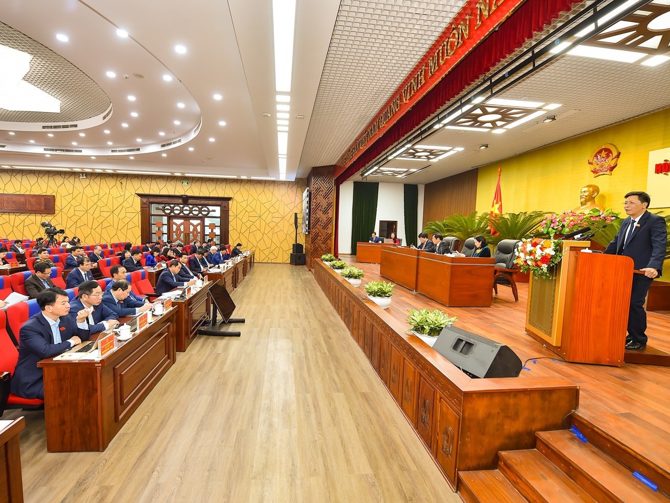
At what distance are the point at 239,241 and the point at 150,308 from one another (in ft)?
36.6

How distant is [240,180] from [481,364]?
43.8ft

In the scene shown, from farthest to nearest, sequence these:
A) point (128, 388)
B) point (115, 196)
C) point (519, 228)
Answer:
point (115, 196) > point (519, 228) > point (128, 388)

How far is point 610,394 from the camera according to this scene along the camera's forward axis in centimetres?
227

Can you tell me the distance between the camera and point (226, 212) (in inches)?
549

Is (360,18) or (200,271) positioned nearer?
(360,18)

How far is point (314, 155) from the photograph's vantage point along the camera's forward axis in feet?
30.5

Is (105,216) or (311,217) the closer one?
(311,217)

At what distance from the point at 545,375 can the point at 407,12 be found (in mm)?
3477

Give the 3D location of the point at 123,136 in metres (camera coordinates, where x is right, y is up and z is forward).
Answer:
(-6.41, 3.48, 9.64)

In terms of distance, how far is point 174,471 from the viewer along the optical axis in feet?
6.64

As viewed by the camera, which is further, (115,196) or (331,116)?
(115,196)

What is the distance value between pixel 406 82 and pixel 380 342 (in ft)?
11.8

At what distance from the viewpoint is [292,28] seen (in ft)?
10.7

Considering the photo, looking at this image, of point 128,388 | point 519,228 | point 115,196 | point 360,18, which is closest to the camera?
point 128,388

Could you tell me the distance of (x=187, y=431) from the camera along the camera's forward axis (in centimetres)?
244

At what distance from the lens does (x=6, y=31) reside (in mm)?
4781

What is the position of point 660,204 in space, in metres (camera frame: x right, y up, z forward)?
(5.66, 0.83, 5.82)

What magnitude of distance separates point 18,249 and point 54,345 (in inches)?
372

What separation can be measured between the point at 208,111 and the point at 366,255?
6773 millimetres

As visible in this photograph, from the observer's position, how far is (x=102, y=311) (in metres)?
3.14

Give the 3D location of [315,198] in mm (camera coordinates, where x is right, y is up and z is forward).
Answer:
(-675, 1836, 11110)

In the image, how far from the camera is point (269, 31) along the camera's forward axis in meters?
3.36
